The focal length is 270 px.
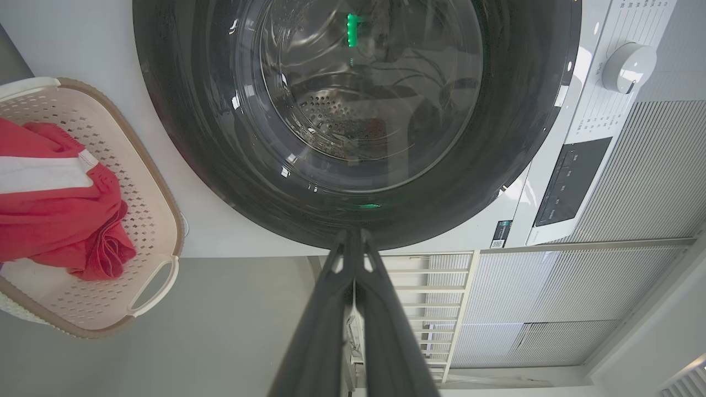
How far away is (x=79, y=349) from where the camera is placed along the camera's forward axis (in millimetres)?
421

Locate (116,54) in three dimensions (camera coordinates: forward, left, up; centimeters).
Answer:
(31.0, 28.2, 16.5)

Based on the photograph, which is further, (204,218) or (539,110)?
(204,218)

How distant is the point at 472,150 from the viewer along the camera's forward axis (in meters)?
0.329

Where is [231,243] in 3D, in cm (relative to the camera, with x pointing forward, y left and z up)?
(48.3, 21.4, -9.3)

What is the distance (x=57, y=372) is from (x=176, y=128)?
0.435 m

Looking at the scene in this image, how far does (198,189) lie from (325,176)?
0.199m

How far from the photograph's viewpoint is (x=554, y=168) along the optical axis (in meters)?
0.370

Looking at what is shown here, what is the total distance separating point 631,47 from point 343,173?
36.6cm

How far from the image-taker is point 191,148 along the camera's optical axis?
332 mm

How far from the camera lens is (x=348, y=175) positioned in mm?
408

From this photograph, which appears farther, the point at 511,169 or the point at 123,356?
the point at 123,356

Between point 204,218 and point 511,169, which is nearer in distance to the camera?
point 511,169

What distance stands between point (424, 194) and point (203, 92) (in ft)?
0.991

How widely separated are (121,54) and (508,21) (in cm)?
42.7

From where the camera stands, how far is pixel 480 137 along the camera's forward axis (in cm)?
31.8

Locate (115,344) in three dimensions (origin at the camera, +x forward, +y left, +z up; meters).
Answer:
(0.486, 0.444, -0.287)

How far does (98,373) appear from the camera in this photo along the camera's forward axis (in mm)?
448

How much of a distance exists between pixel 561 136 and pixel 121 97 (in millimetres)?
571

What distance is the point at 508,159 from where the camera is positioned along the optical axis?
0.310 meters

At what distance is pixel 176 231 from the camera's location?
0.420m
